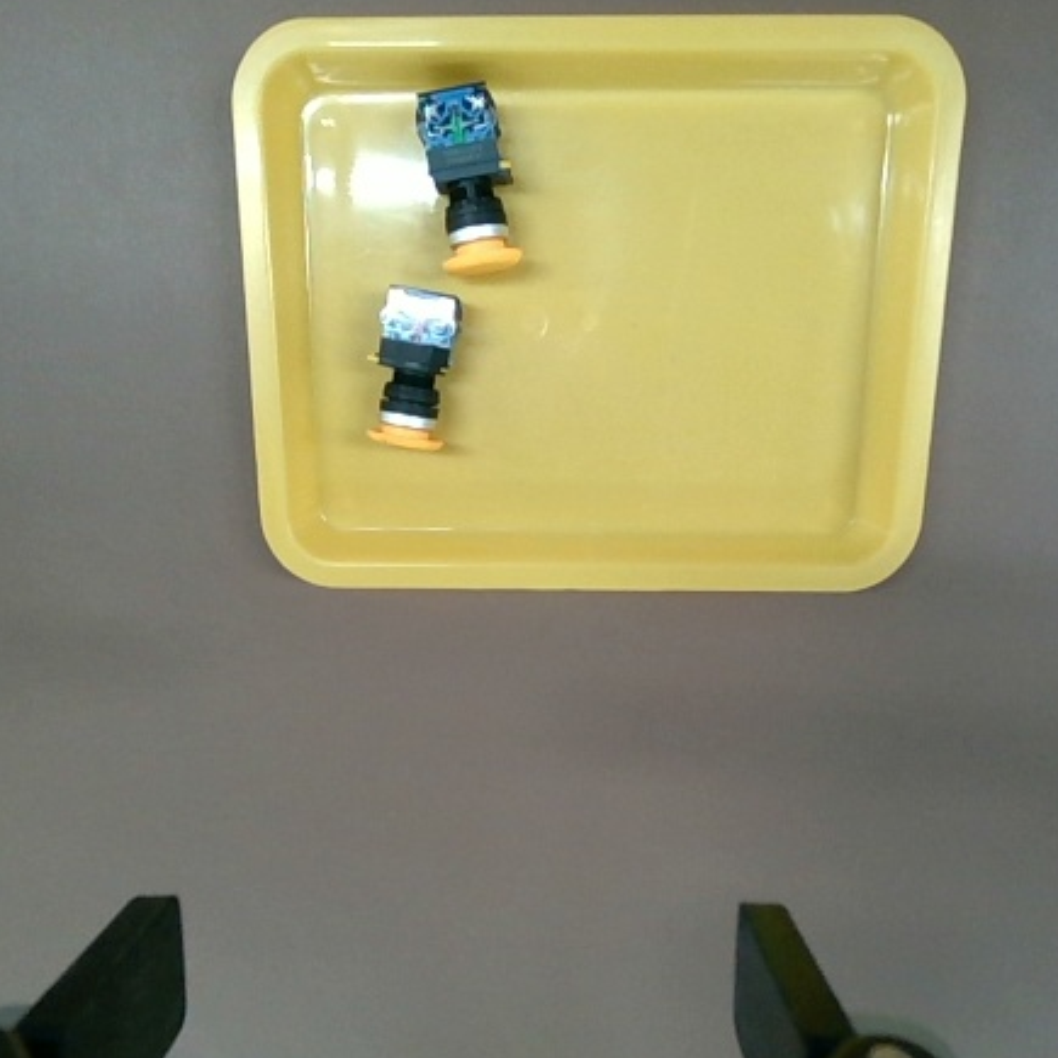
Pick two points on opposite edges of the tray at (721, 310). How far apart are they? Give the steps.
Physical size ~ 33.4 cm
Edges: (246, 304), (944, 304)
Size in the image = 944 - 246 = 698 px
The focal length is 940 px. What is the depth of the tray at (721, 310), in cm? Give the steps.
Depth = focal length * physical size / size in the image = 940 * 33.4 / 698 = 45.0 cm
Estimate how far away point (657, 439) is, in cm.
49.1
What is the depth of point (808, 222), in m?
0.461
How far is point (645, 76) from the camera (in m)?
0.442
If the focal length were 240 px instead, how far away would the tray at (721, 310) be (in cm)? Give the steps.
Depth = focal length * physical size / size in the image = 240 * 33.4 / 698 = 11.5 cm
